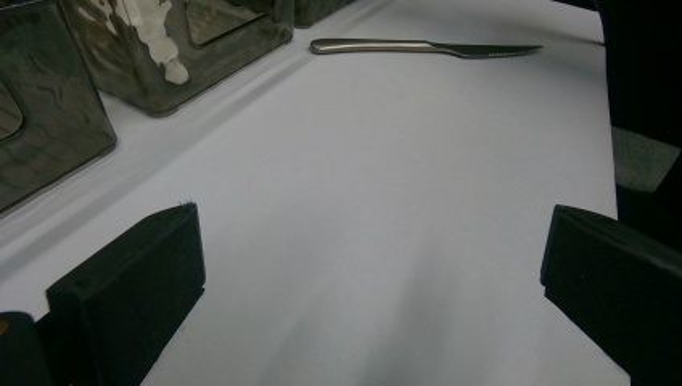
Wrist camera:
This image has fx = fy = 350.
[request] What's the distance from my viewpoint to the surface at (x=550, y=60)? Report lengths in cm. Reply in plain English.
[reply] From the viewpoint of this photo, the surface at (x=550, y=60) is 33.9 cm away.
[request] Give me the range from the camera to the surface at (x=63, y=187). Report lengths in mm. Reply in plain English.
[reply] The distance from the camera to the surface at (x=63, y=187) is 170 mm.
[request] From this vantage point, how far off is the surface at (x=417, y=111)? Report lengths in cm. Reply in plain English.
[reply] The surface at (x=417, y=111) is at a depth of 25.2 cm.
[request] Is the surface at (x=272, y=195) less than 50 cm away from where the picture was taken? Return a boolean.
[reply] true
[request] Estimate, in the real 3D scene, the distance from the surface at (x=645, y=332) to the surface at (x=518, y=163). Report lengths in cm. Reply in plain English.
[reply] As the crow flies, the surface at (x=645, y=332) to the surface at (x=518, y=163) is 17.9 cm.
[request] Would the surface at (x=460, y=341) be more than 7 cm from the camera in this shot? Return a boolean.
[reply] true
